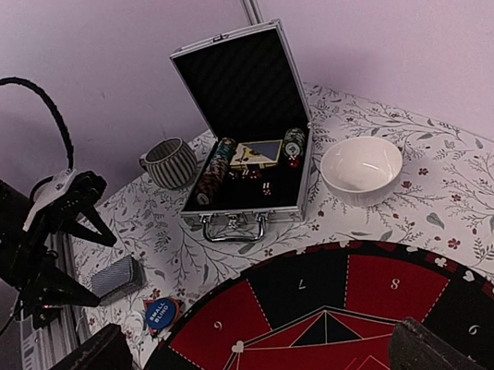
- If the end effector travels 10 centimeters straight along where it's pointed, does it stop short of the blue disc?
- Yes.
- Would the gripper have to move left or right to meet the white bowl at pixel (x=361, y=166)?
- Right for the white bowl.
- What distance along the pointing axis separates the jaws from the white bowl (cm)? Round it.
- 36 centimeters more.
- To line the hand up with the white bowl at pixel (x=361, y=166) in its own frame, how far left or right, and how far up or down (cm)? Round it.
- You'd move 16 centimeters right and 8 centimeters down.
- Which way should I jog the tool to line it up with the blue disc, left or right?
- For the blue disc, it's left.
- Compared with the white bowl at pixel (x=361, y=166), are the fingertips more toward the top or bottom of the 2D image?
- The fingertips are closer to the bottom edge than the white bowl at pixel (x=361, y=166).
